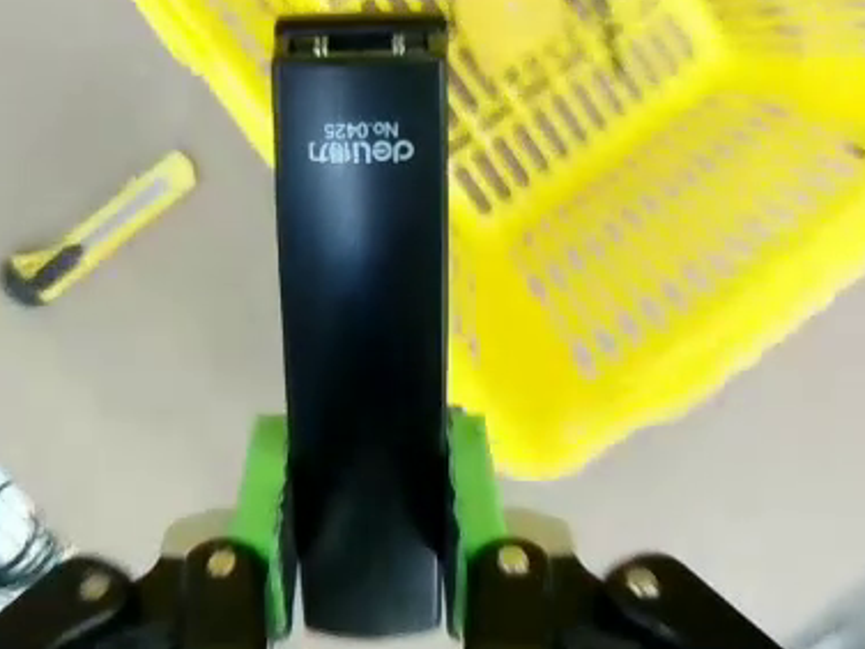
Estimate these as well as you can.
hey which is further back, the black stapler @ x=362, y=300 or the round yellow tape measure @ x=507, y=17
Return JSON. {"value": "round yellow tape measure"}
